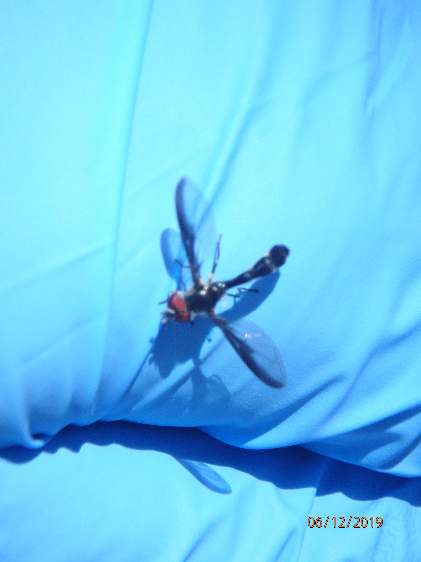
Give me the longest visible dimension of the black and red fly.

around 20 mm

